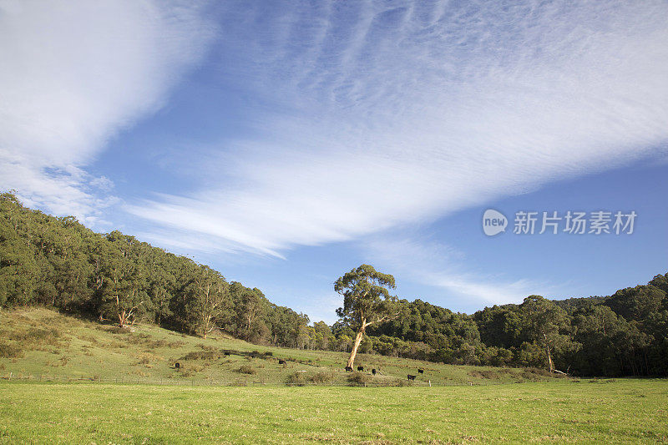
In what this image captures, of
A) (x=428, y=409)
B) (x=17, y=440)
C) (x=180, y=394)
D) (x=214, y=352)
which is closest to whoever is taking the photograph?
(x=17, y=440)

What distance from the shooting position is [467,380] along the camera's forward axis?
2282 inches

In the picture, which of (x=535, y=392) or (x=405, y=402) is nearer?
(x=405, y=402)

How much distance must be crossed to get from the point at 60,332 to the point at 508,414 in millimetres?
73352

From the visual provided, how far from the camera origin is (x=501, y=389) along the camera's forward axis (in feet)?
132

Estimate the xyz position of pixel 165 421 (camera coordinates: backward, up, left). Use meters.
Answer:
(-15.17, -8.53, 7.22)

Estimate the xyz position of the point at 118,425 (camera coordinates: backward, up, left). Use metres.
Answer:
(-13.91, -7.98, 8.49)

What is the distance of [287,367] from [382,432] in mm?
48503

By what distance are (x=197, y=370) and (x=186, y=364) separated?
5.04m

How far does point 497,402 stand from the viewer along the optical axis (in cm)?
2491

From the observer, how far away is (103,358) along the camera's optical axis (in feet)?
174

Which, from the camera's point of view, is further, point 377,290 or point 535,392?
point 377,290

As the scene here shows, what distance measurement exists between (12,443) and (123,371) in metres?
40.5

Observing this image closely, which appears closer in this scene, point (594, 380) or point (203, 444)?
point (203, 444)

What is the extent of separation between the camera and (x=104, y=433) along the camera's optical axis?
12.5 metres

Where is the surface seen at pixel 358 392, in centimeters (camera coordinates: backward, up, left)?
(-3394, -1635, -236)

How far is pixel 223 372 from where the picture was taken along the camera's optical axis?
1955 inches

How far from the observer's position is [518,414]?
18.5 m

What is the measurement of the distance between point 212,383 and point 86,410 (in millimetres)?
24794

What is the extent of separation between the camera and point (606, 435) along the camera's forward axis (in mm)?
12820

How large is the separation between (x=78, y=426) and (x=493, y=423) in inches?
669

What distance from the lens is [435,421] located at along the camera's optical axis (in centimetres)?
1639

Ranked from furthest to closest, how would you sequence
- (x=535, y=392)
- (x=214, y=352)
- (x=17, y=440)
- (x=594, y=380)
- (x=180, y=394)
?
1. (x=214, y=352)
2. (x=594, y=380)
3. (x=535, y=392)
4. (x=180, y=394)
5. (x=17, y=440)
